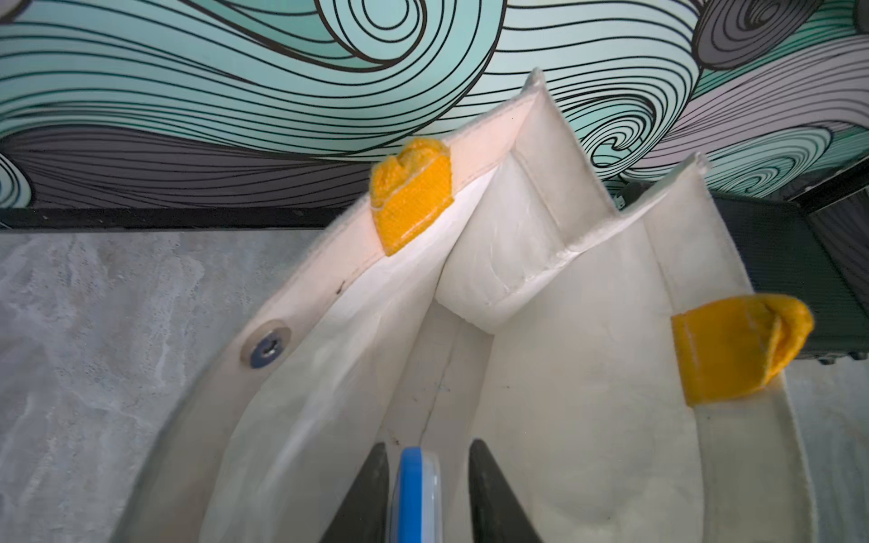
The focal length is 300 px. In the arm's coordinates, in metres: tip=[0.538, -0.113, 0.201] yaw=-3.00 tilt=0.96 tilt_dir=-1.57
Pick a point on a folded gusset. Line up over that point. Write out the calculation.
Folded gusset: at (498, 263)
Going straight down, the gripper lands at: (384, 448)
Error right in the picture ~ 0.054 m
Error up in the picture ~ 0.095 m
Picture right, in the arm's axes = (cos(yaw), sin(yaw)) = (cos(-3.00), sin(-3.00)) = (-0.990, -0.141)
Picture up, in the arm's axes = (-sin(yaw), cos(yaw)) = (0.141, -0.990)
Move = error right * picture right + error up * picture up = 0.054 * (-0.990, -0.141) + 0.095 * (0.141, -0.990) = (-0.040, -0.102) m
Target = tip + move = (0.538, -0.113) + (-0.040, -0.102) = (0.498, -0.215) m
Distance to move = sqrt((-0.040)**2 + (-0.102)**2) = 0.110 m
Lined up to begin with (within 0.02 m)? 0.110 >= 0.02, so no
